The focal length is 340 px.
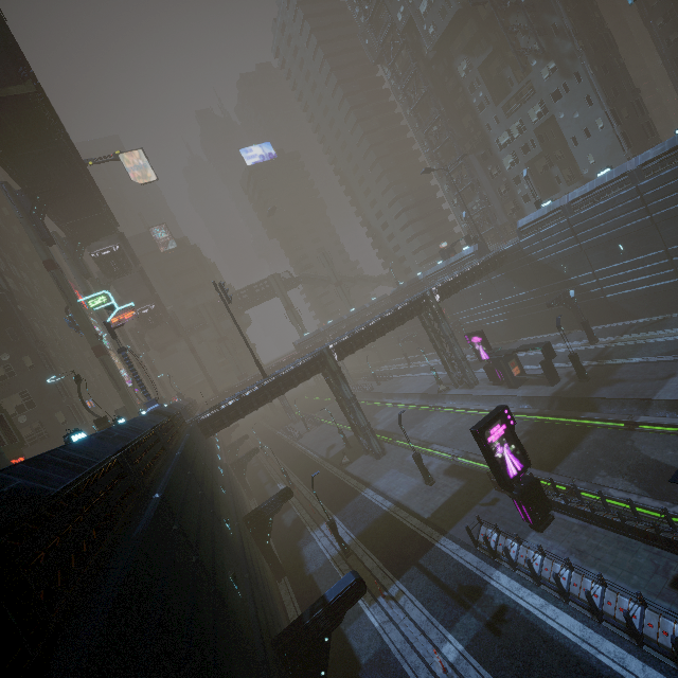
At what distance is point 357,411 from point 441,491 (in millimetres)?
11304

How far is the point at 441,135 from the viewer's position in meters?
56.0

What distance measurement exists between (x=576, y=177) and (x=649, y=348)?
32588 mm

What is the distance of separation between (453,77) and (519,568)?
205 ft

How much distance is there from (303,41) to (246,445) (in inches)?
3475

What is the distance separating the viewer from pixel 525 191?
165 ft

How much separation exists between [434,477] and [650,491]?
40.0ft

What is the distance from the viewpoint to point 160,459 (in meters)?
12.5

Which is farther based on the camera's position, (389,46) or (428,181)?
(428,181)

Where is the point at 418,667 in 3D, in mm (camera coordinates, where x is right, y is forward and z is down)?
(3180, 13477, 13076)

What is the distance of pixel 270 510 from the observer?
23.2m

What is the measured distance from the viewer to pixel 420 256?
75688mm

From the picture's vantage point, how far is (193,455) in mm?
17969

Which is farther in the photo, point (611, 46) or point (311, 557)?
point (611, 46)

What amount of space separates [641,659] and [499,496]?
9622 mm

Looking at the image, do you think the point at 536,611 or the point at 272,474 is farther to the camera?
the point at 272,474

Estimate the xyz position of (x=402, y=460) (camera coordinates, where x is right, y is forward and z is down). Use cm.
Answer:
(564, 3031, 1085)

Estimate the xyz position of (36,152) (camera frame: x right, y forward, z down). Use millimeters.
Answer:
(-25581, 28672, -15814)

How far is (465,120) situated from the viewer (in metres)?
53.1

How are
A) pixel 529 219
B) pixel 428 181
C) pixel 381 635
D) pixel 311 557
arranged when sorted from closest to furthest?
pixel 381 635 < pixel 311 557 < pixel 529 219 < pixel 428 181

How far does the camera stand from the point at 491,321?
160 feet

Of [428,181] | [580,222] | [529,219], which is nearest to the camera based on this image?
[580,222]

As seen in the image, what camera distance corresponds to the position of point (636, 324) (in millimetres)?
32406
